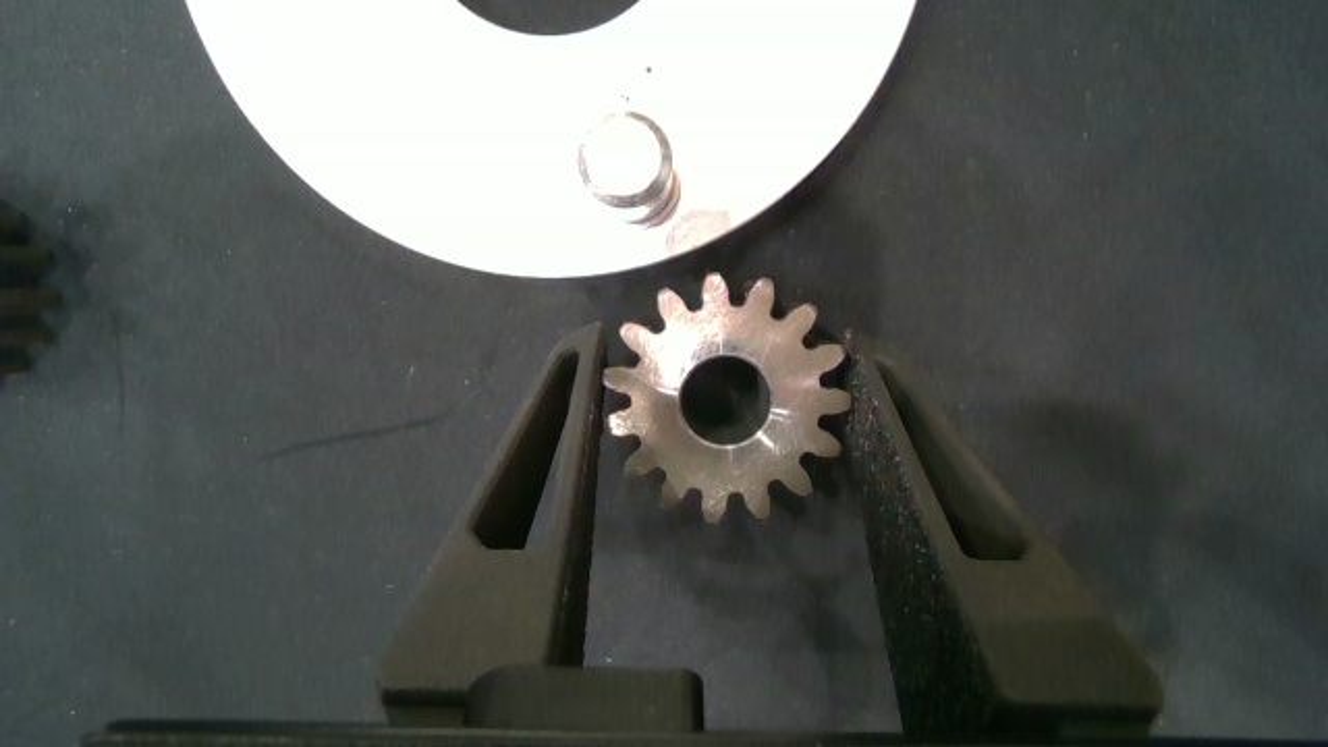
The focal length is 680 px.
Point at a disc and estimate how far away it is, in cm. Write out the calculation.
Location: (546, 156)
Endpoints: (264, 139), (841, 139)
Apparent span = 841 − 264 = 577 px
Actual span ≈ 10.4 cm
Distance from the camera = focal length × actual span ÷ apparent span = 680 × 10.4 ÷ 577 = 12.3 cm
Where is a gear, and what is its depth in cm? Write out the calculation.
Location: (731, 333)
Endpoints: (716, 274), (737, 493)
Apparent span = √((737 − 716)² + (493 − 274)²) = 220 px
Actual span ≈ 3.9 cm
Distance from the camera = focal length × actual span ÷ apparent span = 680 × 3.9 ÷ 220 = 12.1 cm
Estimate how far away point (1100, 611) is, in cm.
7.0
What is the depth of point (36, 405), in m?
0.136
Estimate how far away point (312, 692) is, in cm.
14.5
